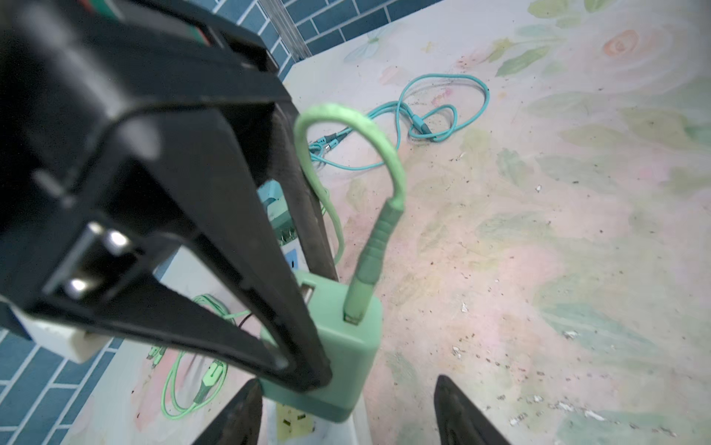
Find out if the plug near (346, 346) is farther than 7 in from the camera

no

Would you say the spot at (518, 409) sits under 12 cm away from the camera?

no

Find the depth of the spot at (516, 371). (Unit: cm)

16

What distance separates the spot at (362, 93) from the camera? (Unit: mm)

417

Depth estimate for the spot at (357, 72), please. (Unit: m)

0.46

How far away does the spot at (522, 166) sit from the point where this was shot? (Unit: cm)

22

